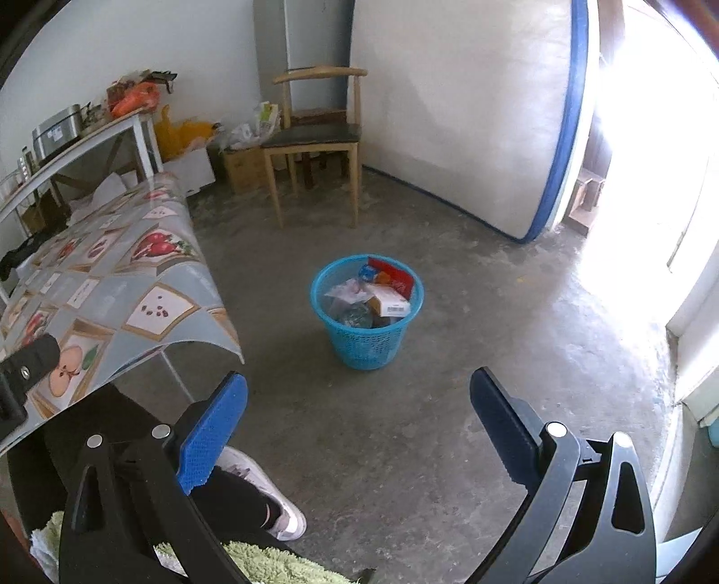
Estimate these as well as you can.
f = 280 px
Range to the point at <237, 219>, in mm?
1320mm.
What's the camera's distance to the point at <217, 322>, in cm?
24.6cm.
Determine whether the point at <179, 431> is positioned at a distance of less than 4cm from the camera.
No.
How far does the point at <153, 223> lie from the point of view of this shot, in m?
0.351m.
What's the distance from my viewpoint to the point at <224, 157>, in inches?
56.7in.
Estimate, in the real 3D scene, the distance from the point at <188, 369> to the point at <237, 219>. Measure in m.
0.890m.
